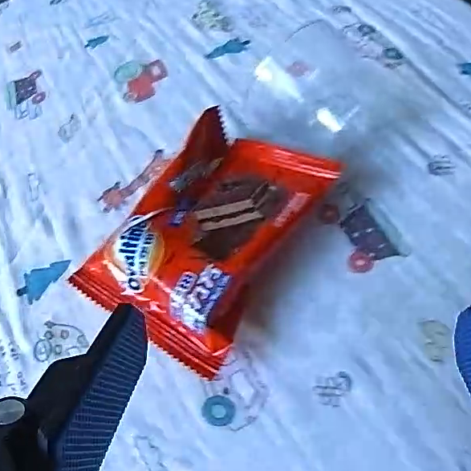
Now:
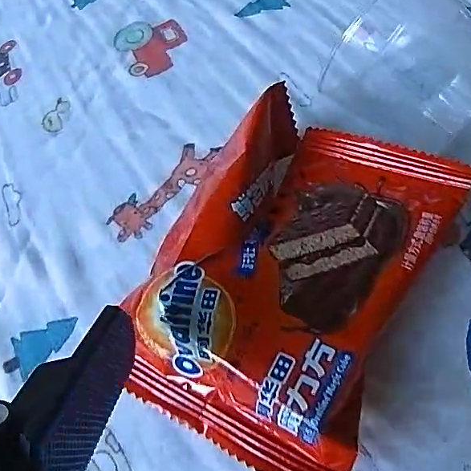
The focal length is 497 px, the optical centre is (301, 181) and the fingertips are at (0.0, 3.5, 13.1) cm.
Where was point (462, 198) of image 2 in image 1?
[329, 185]
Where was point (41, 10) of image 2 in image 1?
[61, 47]
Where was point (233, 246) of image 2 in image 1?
[170, 209]
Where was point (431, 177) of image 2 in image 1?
[308, 171]
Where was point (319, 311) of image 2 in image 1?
[216, 249]
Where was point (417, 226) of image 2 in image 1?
[290, 201]
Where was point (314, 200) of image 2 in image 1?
[229, 184]
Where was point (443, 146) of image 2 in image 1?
[339, 153]
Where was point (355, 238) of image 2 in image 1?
[250, 208]
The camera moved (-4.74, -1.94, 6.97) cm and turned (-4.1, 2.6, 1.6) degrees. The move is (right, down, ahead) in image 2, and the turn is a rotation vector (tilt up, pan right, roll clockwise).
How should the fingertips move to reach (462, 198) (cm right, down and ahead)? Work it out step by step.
Match in image 1: (329, 185)
Lens distortion: small
Corrected for the turn = (329, 185) rotated by (4.1, -2.6, -1.6) degrees = (306, 149)
Shift in x = 306 − 462 = -156 px
Pixels from centre = 306 − 301 = 5 px
Depth = (focal length × move right − pixels from centre × move ahead) / shift = (497 × (-4.74) − 5 × 6.97) / (-156) = (-2355.78 − 34.85) / (-156) = -2390.63 / (-156) = 15.3 cm
Right of the camera ≈ 5.1 cm
Down from the camera ≈ 0.6 cm
Offset = (right, down, depth) − fingertips = (5.1, 0.6, 15.3) − (0.0, 3.5, 13.1) = (5.1, -2.9, 2.2) cm
Between the fingers? no
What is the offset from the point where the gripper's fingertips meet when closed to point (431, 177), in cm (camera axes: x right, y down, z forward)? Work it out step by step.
Match in image 1: (308, 171)
Lens distortion: small
Corrected for the turn = (308, 171) rotated by (4.1, -2.6, -1.6) degrees = (285, 135)
Shift in x = 285 − 431 = -146 px
Pixels from centre = 285 − 301 = -16 px
Depth = (focal length × move right − pixels from centre × move ahead) / shift = (497 × (-4.74) − (-16) × 6.97) / (-146) = (-2355.78 − (-111.52)) / (-146) = -2244.26 / (-146) = 15.4 cm
Right of the camera = (x − centre x) × depth / focal length = (431 − 301) × 15.4 / 497 = 4.0 cm
Down from the camera = (y − centre y) × depth / focal length = (177 − 181) × 15.4 / 497 = -0.1 cm
Offset = (right, down, depth) − fingertips = (4.0, -0.1, 15.4) − (0.0, 3.5, 13.1) = (4.0, -3.6, 2.3) cm
Between the fingers? no
